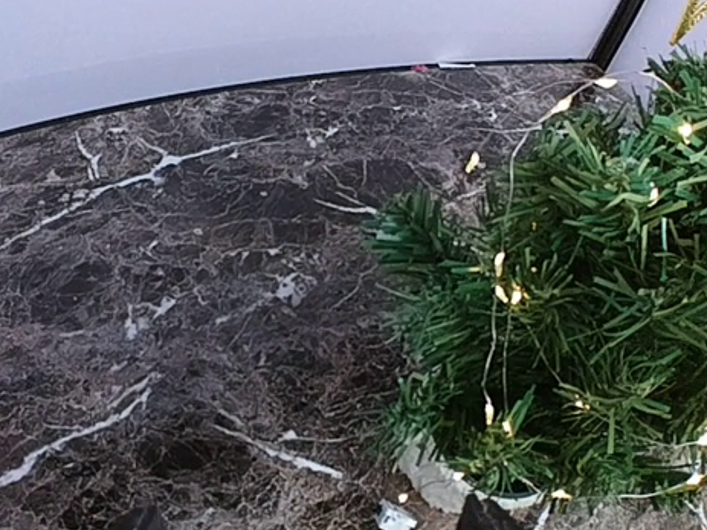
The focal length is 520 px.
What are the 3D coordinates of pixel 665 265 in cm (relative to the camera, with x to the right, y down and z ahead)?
(8.4, 0.0, 12.5)

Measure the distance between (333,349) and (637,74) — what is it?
2.685 ft

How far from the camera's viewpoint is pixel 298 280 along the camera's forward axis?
0.388m

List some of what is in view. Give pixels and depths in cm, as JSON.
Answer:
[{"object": "tree", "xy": [590, 283], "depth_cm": 14.4}, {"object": "pot", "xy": [437, 481], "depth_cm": 29.4}, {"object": "small white tag", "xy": [396, 518], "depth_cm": 29.8}]

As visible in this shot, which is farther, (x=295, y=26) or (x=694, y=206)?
(x=295, y=26)

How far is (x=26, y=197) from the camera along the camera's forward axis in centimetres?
36.9

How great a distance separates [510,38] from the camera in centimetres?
71.7

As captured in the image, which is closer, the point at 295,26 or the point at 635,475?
the point at 635,475

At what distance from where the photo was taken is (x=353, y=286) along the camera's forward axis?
39.7 cm

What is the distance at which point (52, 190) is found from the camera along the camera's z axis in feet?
1.247

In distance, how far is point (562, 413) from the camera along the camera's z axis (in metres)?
0.163

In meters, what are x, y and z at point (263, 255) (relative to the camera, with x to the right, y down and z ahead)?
(-0.068, -0.007, 0.394)

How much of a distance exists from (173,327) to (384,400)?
5.94 inches

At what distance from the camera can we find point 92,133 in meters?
0.428

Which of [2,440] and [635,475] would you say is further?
[2,440]

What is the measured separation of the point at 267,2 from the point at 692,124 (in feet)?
1.521

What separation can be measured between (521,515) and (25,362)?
34.6 cm

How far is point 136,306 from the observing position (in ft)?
1.116
